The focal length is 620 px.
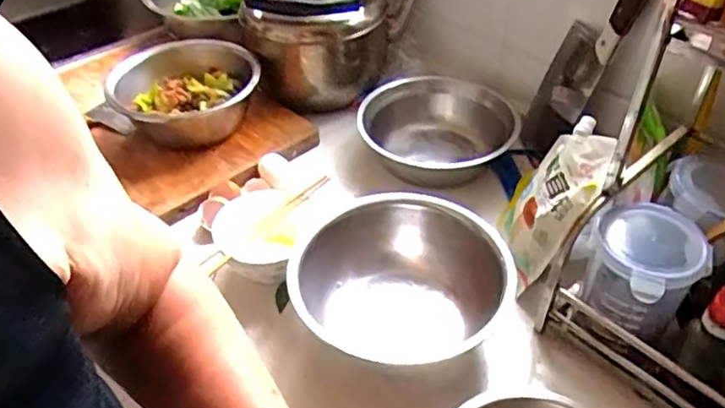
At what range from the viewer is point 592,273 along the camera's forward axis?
0.712 metres

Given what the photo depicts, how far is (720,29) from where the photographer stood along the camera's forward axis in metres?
0.453

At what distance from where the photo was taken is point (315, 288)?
0.735m

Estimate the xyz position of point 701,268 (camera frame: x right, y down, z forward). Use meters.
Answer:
(0.300, 0.057, 0.554)

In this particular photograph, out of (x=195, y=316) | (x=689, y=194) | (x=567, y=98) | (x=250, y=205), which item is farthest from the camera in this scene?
(x=567, y=98)

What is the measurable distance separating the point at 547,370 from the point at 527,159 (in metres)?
0.341

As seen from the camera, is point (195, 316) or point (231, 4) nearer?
point (195, 316)

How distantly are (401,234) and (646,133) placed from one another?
300mm

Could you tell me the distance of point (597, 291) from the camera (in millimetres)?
675

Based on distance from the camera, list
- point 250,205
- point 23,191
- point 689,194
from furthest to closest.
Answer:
point 250,205 → point 689,194 → point 23,191

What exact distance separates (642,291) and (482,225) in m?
0.190

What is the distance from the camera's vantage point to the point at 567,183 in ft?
2.255

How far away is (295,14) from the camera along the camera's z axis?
2.884 ft

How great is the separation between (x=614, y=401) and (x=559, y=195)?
8.68 inches

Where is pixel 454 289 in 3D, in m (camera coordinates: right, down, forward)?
(0.107, 0.099, 0.728)

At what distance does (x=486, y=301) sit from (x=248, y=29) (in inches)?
21.39

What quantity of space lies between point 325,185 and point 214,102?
0.784 ft

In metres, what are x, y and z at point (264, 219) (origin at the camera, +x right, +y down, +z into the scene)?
(-0.125, 0.019, 0.793)

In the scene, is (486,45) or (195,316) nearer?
(195,316)

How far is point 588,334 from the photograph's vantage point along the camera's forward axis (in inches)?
25.27

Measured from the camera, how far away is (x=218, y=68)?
95.2cm

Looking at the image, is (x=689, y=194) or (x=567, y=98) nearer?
(x=689, y=194)

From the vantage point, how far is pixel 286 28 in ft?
2.937
